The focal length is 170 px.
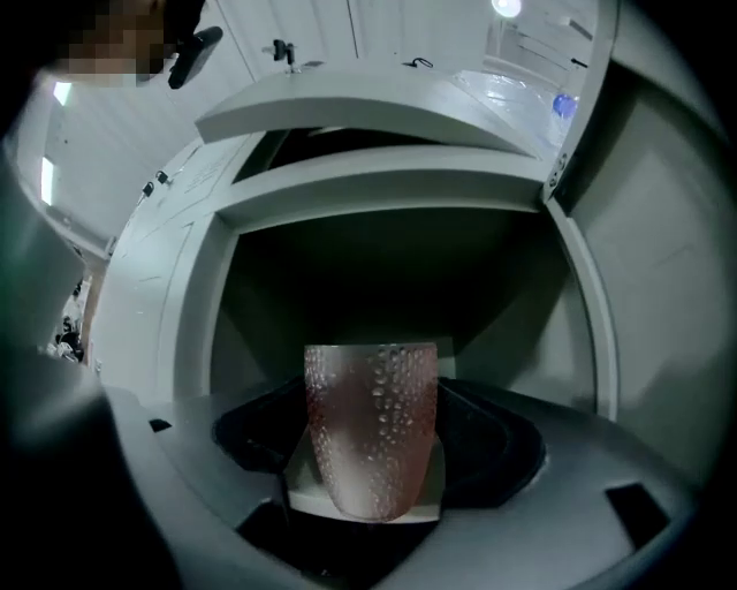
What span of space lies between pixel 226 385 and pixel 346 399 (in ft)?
0.35

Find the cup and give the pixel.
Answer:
(370,399)

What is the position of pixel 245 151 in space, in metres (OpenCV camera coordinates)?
(-0.132, -0.153, 0.131)

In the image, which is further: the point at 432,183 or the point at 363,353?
the point at 432,183

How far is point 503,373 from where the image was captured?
201mm

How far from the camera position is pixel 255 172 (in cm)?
13.1

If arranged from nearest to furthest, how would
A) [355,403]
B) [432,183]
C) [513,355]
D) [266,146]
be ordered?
[355,403], [432,183], [266,146], [513,355]

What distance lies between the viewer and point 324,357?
7.7 centimetres

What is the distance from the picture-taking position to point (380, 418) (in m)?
0.07

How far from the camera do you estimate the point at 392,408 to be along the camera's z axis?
69 millimetres

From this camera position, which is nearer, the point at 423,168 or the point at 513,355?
the point at 423,168

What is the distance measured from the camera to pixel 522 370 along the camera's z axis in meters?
0.16

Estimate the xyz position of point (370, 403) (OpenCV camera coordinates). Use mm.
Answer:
(0, 48, 69)

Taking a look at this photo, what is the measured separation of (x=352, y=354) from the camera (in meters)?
0.07

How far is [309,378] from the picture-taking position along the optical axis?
0.263 feet

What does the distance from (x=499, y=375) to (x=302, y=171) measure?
0.33 m

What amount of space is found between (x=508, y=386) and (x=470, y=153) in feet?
0.89

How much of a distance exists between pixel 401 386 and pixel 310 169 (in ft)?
0.45
